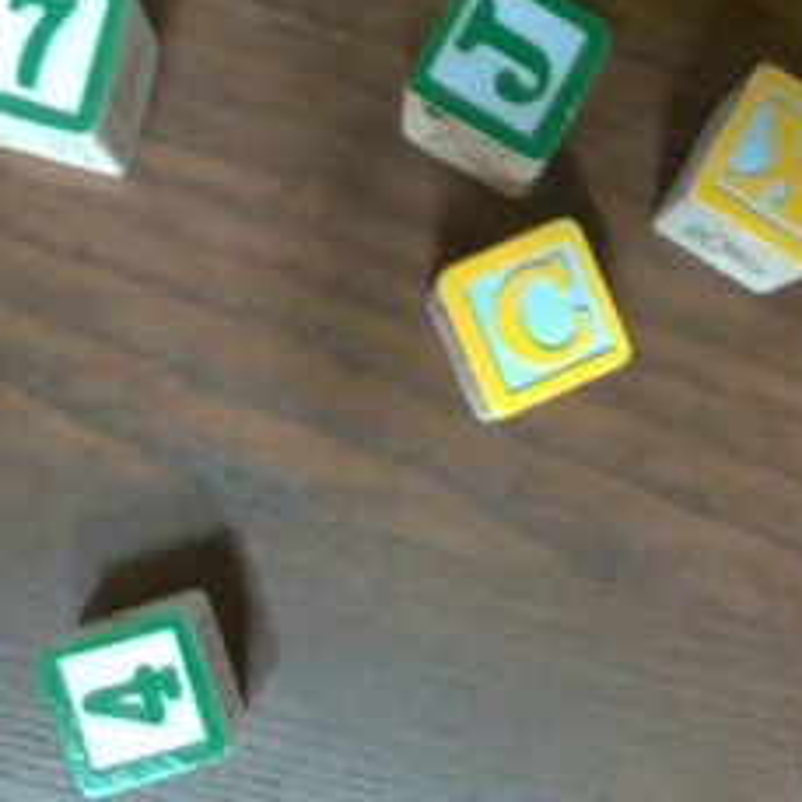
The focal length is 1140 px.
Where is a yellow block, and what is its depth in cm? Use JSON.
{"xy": [523, 295], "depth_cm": 21.7}
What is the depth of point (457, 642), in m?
0.25
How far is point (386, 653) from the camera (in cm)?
25.0
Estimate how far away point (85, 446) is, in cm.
24.2
